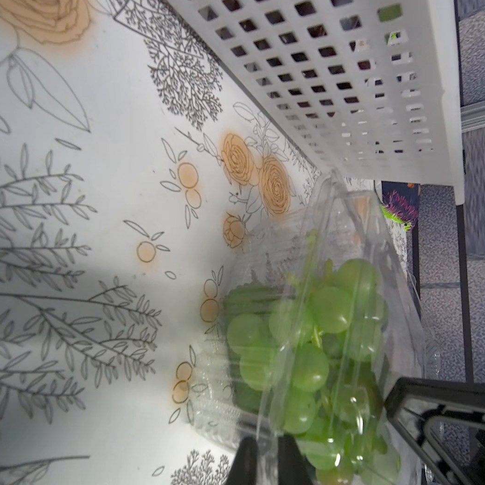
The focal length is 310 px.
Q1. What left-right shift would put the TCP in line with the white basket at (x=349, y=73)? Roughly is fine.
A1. 4cm to the right

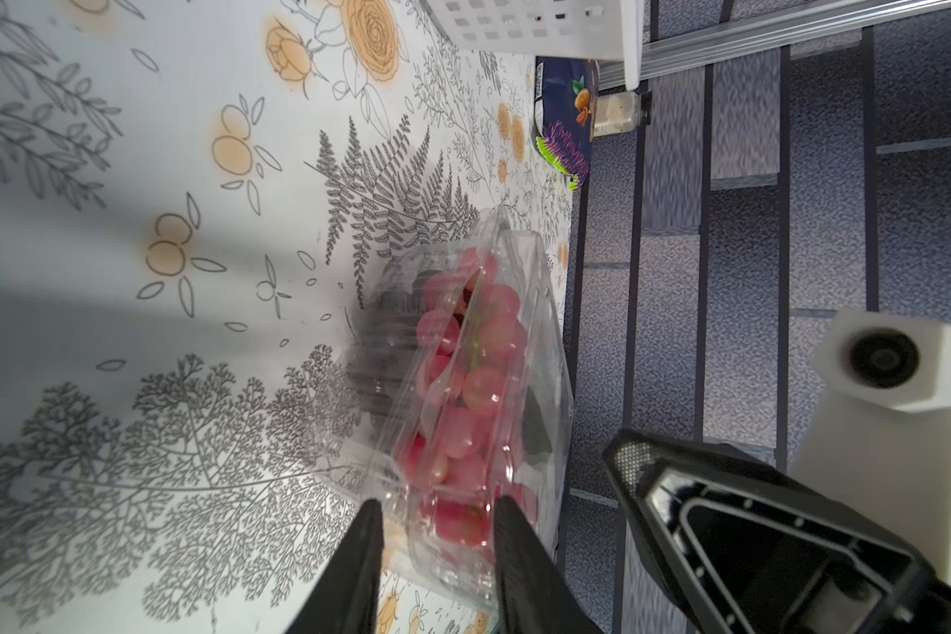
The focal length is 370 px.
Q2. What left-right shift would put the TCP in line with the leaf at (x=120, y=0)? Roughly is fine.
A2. 8cm to the left

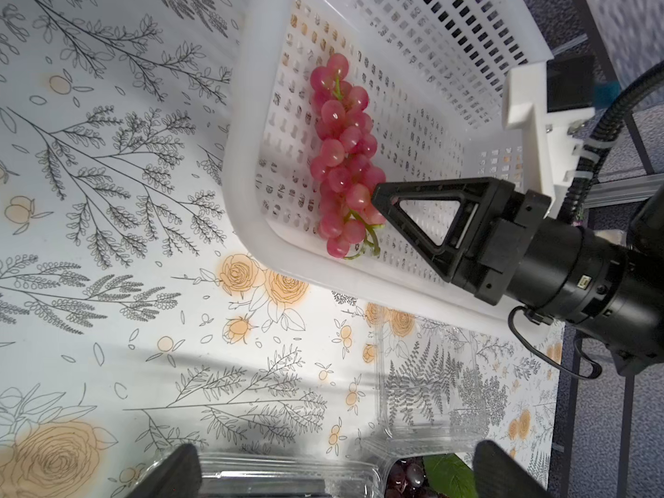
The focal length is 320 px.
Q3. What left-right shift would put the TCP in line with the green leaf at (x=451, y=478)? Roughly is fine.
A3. 12cm to the right

